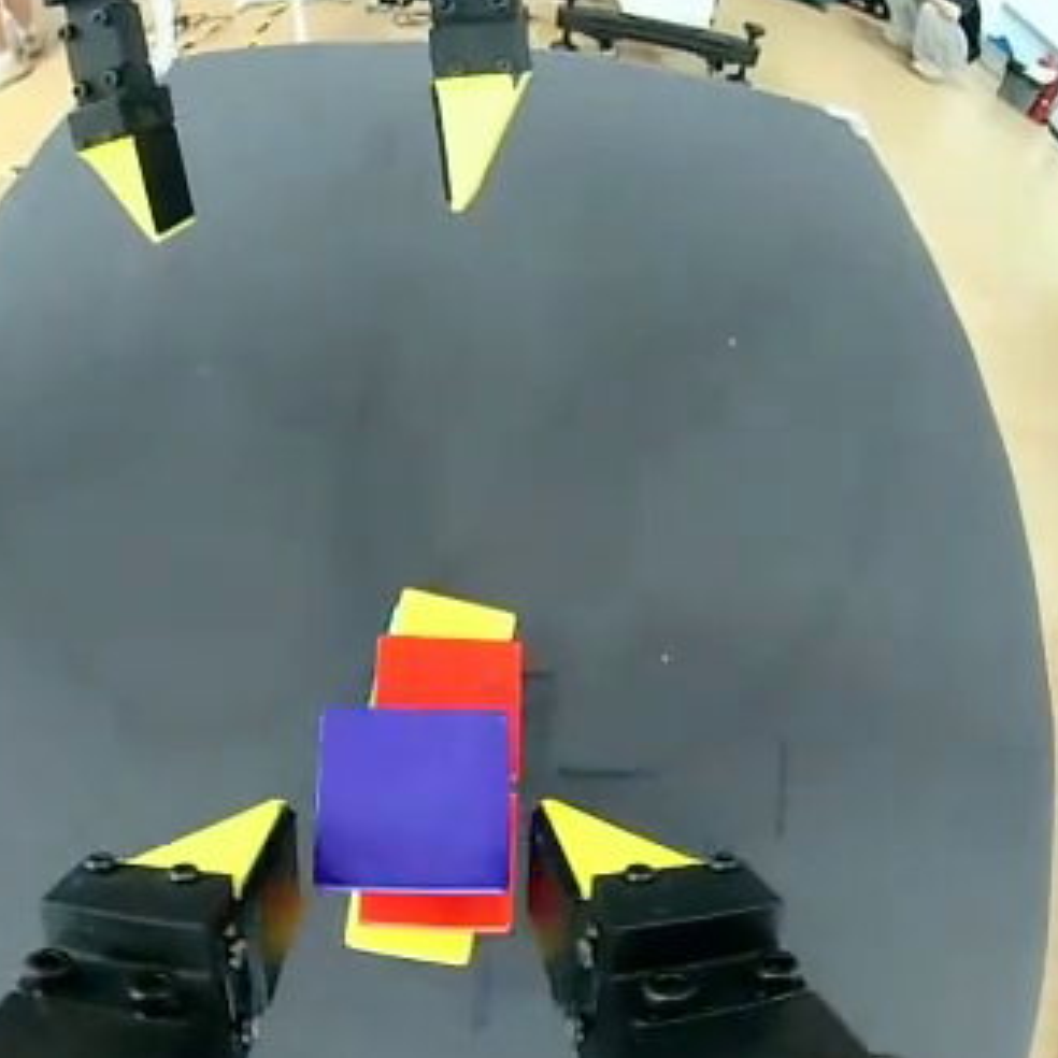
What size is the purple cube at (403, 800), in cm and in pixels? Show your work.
Physical size ≈ 3.0 cm
Endpoints: (319, 798), (509, 803)
Size in the image = √((509 - 319)² + (803 - 798)²) = 190 px
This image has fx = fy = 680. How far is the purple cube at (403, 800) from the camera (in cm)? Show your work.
Distance = focal length × physical size / size in the image = 680 × 3.0 / 190 = 10.7 cm
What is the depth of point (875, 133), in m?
1.662
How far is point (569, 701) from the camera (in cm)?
25.5
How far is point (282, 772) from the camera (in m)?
0.245
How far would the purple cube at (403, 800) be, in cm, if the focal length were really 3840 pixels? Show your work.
Distance = focal length × physical size / size in the image = 3840 × 3.0 / 190 = 60.6 cm
